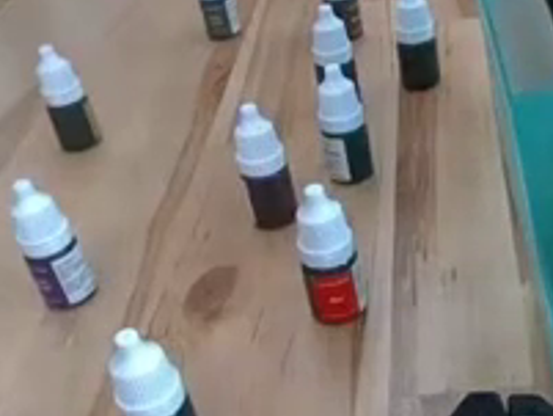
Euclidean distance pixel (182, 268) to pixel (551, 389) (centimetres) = 14.9
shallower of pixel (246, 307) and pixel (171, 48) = pixel (246, 307)
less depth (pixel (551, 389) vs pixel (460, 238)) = pixel (551, 389)
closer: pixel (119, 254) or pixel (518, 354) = pixel (518, 354)
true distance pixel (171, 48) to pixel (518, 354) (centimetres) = 31.4
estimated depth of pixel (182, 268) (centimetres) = 34.2
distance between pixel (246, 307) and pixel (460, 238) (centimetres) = 8.1
